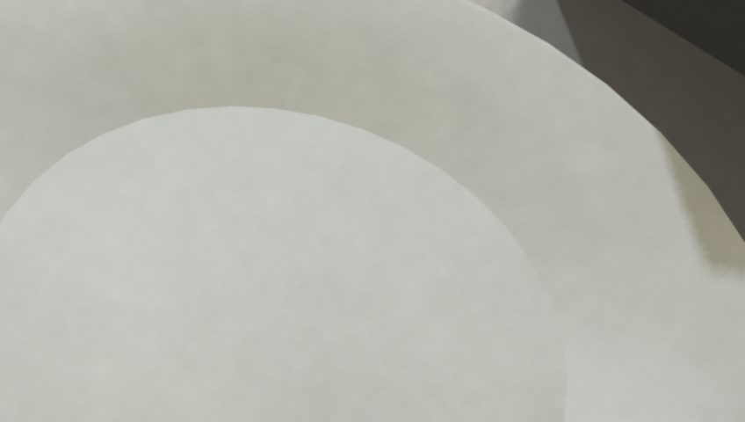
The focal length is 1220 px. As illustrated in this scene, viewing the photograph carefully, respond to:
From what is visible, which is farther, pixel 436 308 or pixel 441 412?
pixel 436 308

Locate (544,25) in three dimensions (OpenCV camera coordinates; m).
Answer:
(0.058, -0.062, 0.410)

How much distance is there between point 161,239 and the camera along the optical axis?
12.00 inches

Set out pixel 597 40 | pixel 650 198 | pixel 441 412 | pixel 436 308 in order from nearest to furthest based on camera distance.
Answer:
pixel 441 412, pixel 436 308, pixel 650 198, pixel 597 40

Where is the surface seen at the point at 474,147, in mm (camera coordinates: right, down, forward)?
(29, -18, 350)

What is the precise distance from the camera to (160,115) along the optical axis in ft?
1.094

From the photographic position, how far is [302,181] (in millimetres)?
330

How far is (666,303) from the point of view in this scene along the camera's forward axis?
1.046 feet

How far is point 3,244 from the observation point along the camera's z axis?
29.2 centimetres

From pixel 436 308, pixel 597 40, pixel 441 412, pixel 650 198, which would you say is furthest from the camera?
pixel 597 40

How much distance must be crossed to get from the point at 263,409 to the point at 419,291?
0.056m

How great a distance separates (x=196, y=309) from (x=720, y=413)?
130 millimetres

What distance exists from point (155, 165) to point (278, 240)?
0.127 feet

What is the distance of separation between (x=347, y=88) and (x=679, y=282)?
109mm

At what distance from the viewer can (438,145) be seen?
0.349 metres

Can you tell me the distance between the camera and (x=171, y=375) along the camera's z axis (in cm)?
27.9

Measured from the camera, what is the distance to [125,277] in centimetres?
29.5

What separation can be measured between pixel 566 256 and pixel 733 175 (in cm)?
8.2

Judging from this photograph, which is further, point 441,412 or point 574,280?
point 574,280

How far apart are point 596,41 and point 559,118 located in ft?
0.221

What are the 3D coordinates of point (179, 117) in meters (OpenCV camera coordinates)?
(-0.053, -0.026, 0.335)

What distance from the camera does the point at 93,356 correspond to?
27.8cm
